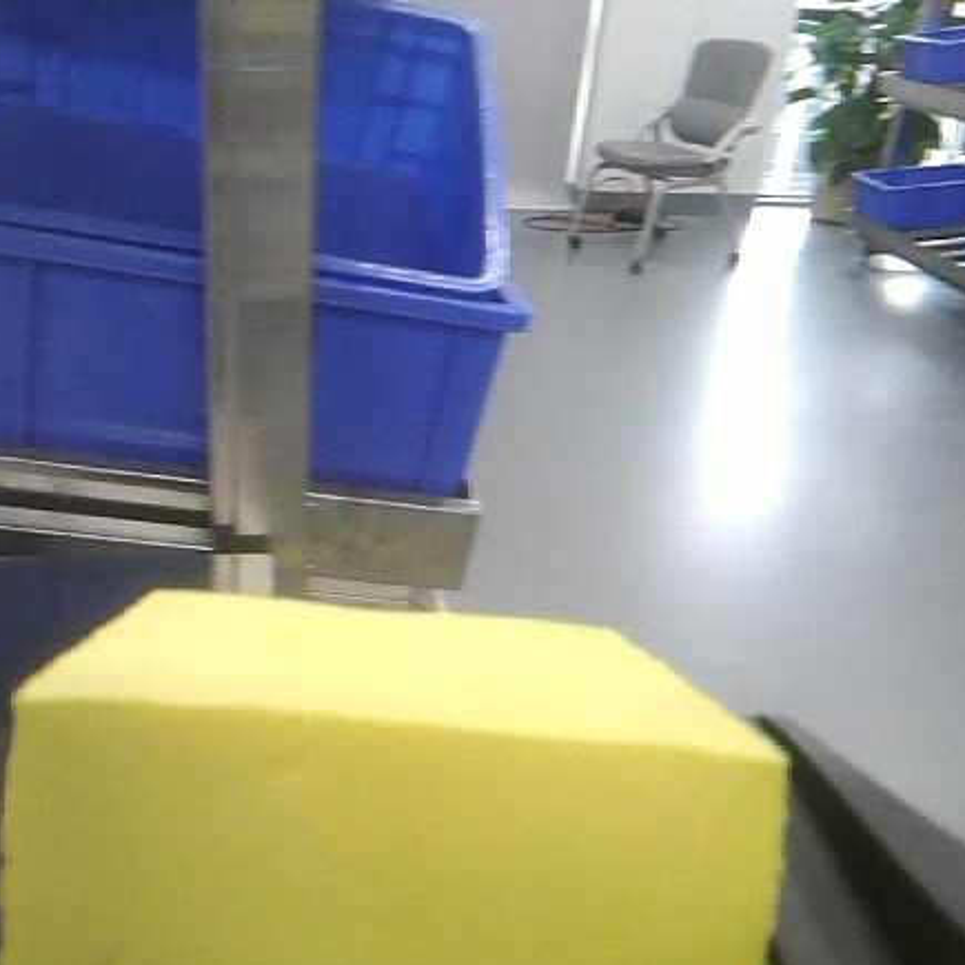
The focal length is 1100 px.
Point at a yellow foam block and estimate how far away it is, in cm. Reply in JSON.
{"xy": [311, 833], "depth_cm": 7.8}
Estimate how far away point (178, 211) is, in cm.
92.6
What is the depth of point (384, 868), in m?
0.080
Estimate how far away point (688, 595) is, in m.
2.196
